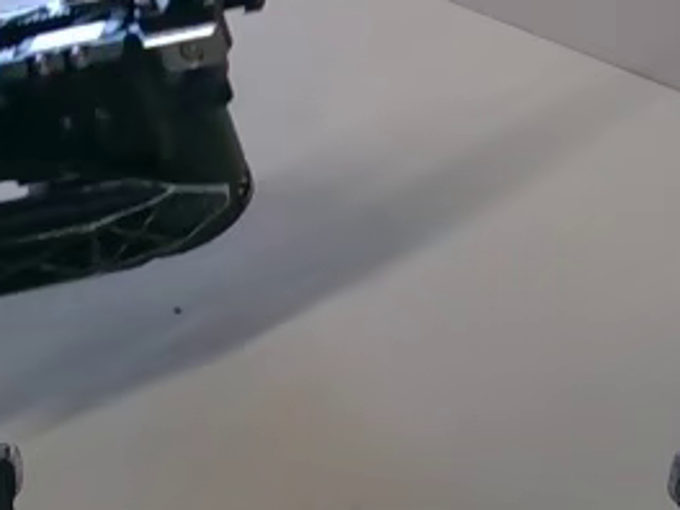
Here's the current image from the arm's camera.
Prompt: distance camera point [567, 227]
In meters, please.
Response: 0.298 m

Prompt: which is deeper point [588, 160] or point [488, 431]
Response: point [588, 160]

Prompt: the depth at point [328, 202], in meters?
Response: 0.325 m

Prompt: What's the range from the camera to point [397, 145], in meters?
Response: 0.344 m

